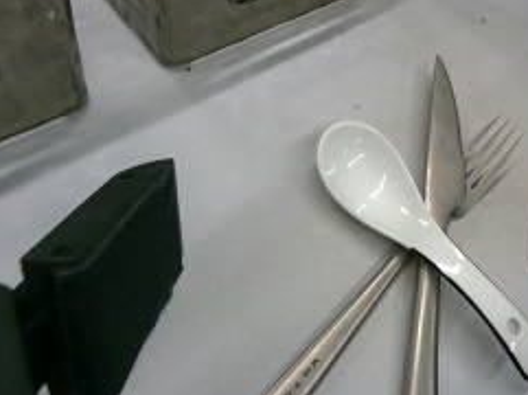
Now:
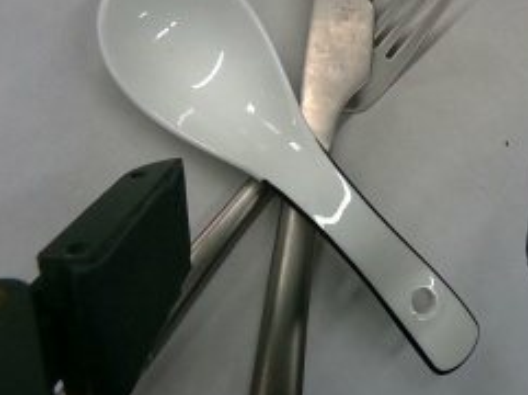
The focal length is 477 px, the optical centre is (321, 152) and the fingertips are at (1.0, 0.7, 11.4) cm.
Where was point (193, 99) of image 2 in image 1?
[367, 199]
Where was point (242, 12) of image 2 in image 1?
[392, 153]
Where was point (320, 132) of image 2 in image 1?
[437, 225]
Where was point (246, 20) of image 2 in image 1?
[395, 158]
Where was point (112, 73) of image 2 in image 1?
[324, 181]
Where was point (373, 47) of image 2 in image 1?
[465, 179]
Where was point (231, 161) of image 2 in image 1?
[388, 236]
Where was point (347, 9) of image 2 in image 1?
[448, 157]
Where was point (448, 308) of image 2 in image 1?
out of view
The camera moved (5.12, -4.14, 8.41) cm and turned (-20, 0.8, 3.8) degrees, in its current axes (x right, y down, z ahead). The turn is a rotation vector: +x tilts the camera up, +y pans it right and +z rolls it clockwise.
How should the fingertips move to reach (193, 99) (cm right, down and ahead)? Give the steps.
Same point in image 1: (367, 199)
Lens distortion: small
With the camera's turn undone = (367, 199) rotated by (20, -0.8, -3.8) degrees = (359, 27)
Disparity in x = 359 - 193 = 166 px
Pixels from centre = 359 - 321 = 38 px
Depth = (focal length * move right - pixels from centre * move ahead) / disparity = (477 * 5.12 - 38 * 8.41) / 166 = (2442.24 - 319.58) / 166 = 2122.66 / 166 = 12.8 cm
Right of the camera = (x - centre x) * depth / focal length = (193 - 321) * 12.8 / 477 = -3.4 cm
Down from the camera = (y - centre y) * depth / focal length = (99 - 152) * 12.8 / 477 = -1.4 cm
Offset = (right, down, depth) - fingertips = (-3.4, -1.4, 12.8) - (1.0, 0.7, 11.4) = (-4.4, -2.1, 1.4) cm
Would closing now pinch that exact spot? no
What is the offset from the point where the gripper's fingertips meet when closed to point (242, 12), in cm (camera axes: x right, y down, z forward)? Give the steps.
Same point in image 1: (392, 153)
Lens distortion: small
With the camera's turn undone = (392, 153) rotated by (20, -0.8, -3.8) degrees = (384, -25)
Disparity in x = 384 - 242 = 142 px
Pixels from centre = 384 - 321 = 63 px
Depth = (focal length * move right - pixels from centre * move ahead) / disparity = (477 * 5.12 - 63 * 8.41) / 142 = (2442.24 - 529.83) / 142 = 1912.41 / 142 = 13.5 cm
Right of the camera = (x - centre x) * depth / focal length = (242 - 321) * 13.5 / 477 = -2.2 cm
Down from the camera = (y - centre y) * depth / focal length = (12 - 152) * 13.5 / 477 = -4.0 cm
Offset = (right, down, depth) - fingertips = (-2.2, -4.0, 13.5) - (1.0, 0.7, 11.4) = (-3.2, -4.7, 2.1) cm
Would closing now pinch that exact spot? no
